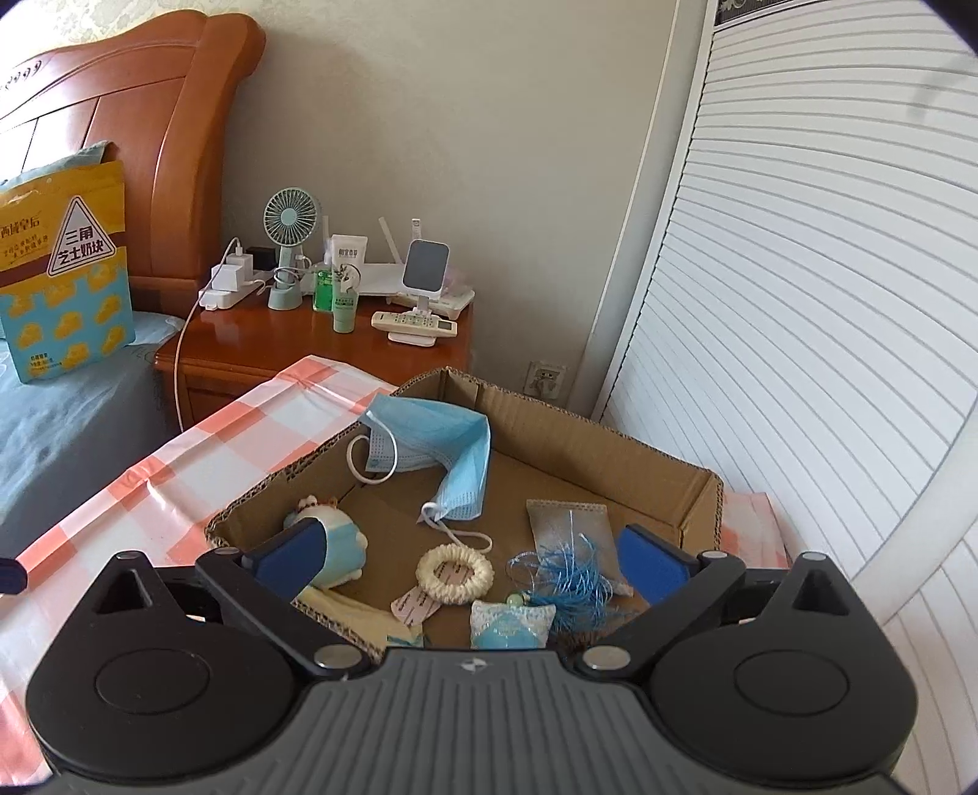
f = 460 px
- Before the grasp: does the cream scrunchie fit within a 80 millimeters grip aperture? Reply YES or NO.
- YES
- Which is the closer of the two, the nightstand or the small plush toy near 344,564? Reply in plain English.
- That would be the small plush toy.
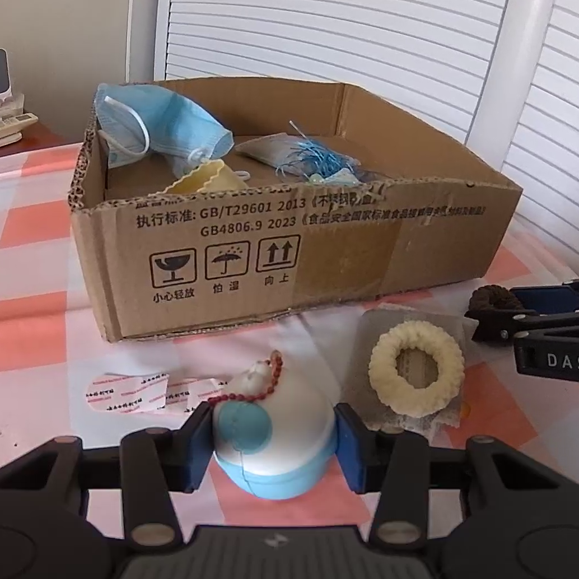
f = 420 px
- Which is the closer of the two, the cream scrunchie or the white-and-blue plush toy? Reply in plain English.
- That would be the white-and-blue plush toy.
